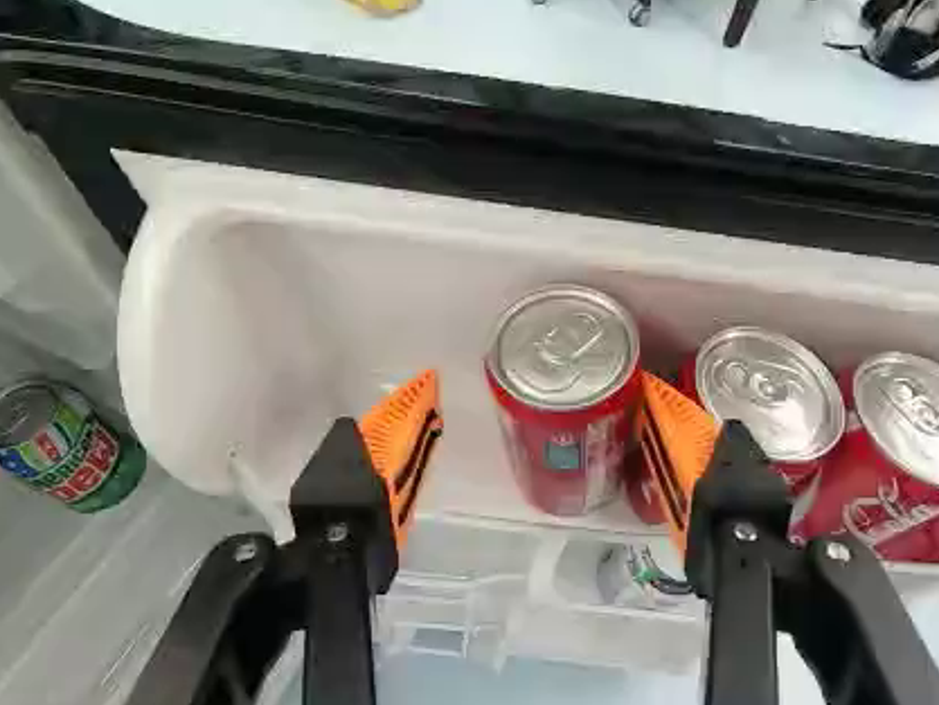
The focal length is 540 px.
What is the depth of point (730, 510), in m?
0.13
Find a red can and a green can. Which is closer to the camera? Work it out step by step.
Red can: at (568, 417), depth ~ 17.7 cm
Green can: at (64, 447), depth ~ 36.3 cm
Depths: 17.7 < 36.3
Closer to the camera: red can
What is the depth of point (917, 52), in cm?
191.9
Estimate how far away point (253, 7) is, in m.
1.76
